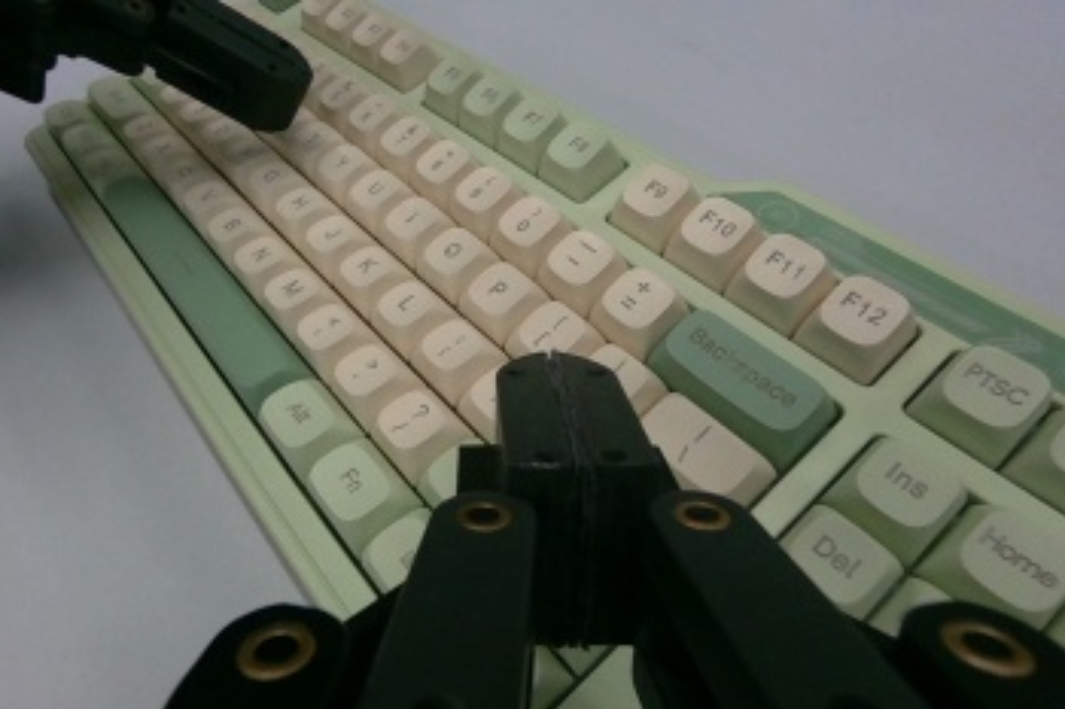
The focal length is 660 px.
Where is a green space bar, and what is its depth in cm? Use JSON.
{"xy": [257, 360], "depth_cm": 16.5}
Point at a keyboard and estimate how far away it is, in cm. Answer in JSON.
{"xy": [348, 257], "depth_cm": 17.9}
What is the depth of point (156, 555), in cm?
16.9
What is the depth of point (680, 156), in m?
0.23
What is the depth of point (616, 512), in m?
0.07
